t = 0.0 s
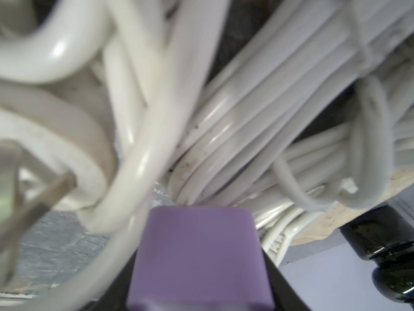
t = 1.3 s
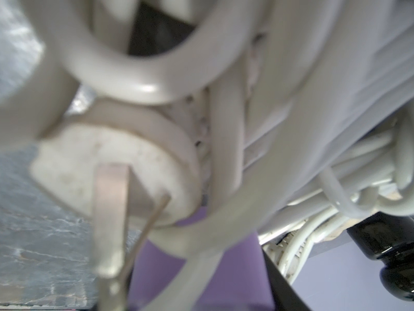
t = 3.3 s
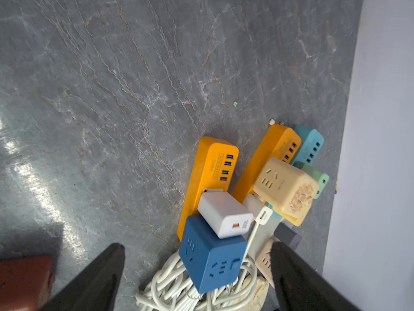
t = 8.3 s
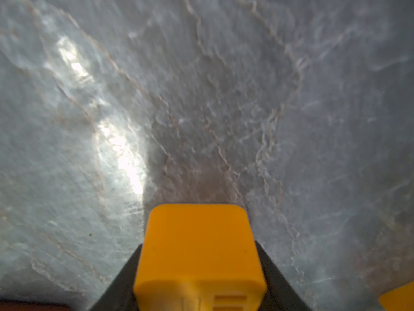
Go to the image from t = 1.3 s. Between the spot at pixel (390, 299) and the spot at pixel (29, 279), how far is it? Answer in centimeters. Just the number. 69.3
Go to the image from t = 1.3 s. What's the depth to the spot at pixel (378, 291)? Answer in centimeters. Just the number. 45.8
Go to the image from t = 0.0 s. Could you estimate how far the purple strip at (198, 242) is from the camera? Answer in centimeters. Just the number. 6.6
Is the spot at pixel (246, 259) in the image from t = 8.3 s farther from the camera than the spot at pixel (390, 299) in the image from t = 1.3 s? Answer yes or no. No.
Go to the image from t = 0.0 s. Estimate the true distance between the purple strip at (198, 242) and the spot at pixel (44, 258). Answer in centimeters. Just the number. 16.4
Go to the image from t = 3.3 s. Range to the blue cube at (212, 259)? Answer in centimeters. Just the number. 19.2
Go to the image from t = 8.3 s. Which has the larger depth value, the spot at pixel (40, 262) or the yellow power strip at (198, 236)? spot at pixel (40, 262)
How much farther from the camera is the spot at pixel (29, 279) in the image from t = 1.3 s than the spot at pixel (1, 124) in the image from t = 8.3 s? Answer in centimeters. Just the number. 7.7
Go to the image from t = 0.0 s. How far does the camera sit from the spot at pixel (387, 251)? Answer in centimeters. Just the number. 29.3
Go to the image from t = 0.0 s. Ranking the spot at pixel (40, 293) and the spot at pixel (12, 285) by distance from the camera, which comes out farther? spot at pixel (40, 293)
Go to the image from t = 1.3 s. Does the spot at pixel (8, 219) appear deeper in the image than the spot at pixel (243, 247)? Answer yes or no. Yes.
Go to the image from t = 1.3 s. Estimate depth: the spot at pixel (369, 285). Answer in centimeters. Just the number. 46.5
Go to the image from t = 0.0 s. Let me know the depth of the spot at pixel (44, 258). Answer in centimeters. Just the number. 13.9
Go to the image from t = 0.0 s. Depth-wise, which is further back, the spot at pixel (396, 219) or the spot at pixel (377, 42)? spot at pixel (396, 219)
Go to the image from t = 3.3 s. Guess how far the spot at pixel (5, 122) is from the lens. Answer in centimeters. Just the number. 14.6
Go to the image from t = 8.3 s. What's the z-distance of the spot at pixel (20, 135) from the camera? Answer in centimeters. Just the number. 5.9
